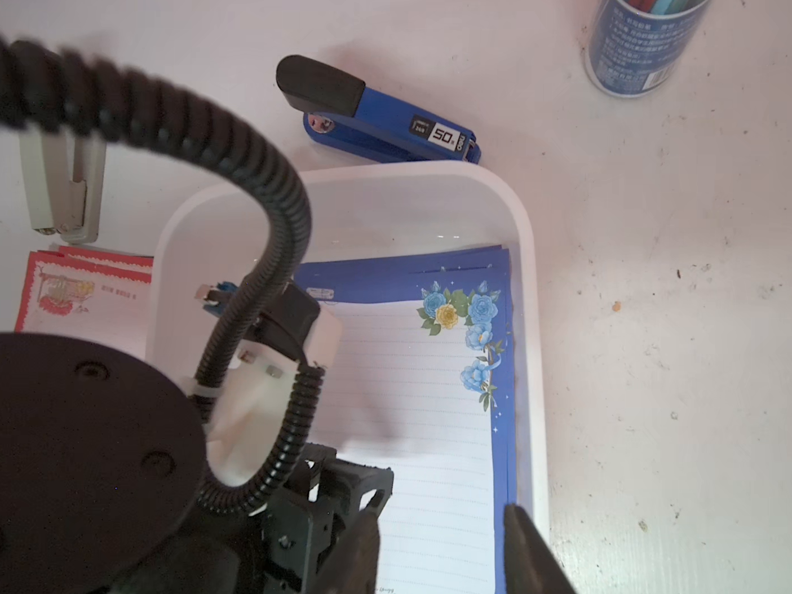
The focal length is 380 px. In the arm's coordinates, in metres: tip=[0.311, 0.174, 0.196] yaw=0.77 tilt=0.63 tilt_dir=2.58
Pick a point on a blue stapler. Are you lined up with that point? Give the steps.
Blue stapler: pixel (389, 130)
Where the gripper would land if lowered straight down: (488, 426)
Offset right in the image ≈ -0.068 m
Offset up in the image ≈ 0.197 m
Image right, in the arm's axes = (cos(yaw), sin(yaw)) = (cos(0.77), sin(0.77)) = (0.718, 0.696)
Image up, in the arm's axes = (-sin(yaw), cos(yaw)) = (-0.696, 0.718)
Move = offset right · image right + offset up · image up = -0.068 · (0.718, 0.696) + 0.197 · (-0.696, 0.718) = (-0.186, 0.094) m
Target = tip + move = (0.311, 0.174) + (-0.186, 0.094) = (0.125, 0.268) m
Length of the move = √((-0.186)² + 0.094²) = 0.208 m
Lined up (within 0.02 m)? 0.208 ≥ 0.02, so no
